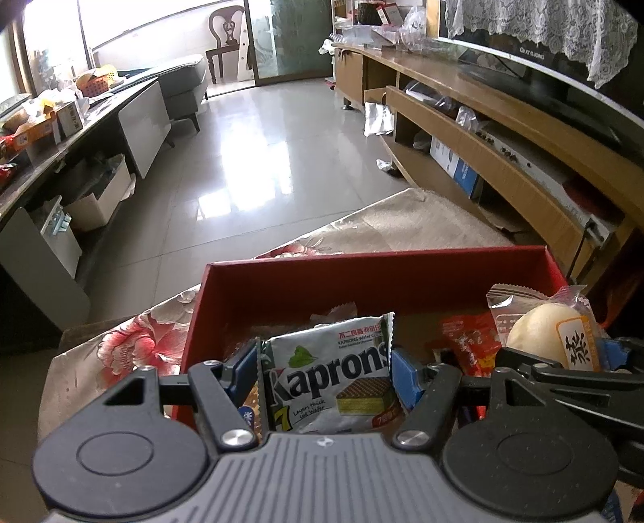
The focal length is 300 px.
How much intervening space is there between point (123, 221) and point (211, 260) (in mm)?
461

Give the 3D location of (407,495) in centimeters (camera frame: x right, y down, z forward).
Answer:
(1.5, 3.9, 4.2)

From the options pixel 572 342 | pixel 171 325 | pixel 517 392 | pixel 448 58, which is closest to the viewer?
pixel 517 392

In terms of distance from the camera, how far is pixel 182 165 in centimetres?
108.5

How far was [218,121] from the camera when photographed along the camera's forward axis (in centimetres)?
144.9

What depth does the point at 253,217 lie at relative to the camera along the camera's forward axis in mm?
809

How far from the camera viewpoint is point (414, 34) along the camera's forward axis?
2.253 feet

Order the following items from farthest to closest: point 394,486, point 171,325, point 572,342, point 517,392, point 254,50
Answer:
point 254,50 > point 171,325 > point 572,342 > point 517,392 > point 394,486

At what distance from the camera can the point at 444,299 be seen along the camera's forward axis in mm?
233

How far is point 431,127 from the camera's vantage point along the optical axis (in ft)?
1.77

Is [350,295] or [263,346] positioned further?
[350,295]

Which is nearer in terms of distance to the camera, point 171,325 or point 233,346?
point 233,346

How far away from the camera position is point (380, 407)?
0.13 m

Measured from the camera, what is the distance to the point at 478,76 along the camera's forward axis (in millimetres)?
485

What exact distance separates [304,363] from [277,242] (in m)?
0.62

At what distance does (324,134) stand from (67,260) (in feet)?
3.53

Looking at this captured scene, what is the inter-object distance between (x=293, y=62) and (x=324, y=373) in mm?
2609

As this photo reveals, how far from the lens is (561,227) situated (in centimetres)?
28.7

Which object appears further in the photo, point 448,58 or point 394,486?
point 448,58

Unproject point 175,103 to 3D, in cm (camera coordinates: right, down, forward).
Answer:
(-73.6, -86.5, 115.8)

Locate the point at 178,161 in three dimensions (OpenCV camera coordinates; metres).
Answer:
(-0.637, -0.514, 1.120)

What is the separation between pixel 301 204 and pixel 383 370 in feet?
2.46

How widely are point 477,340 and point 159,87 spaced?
1488 mm
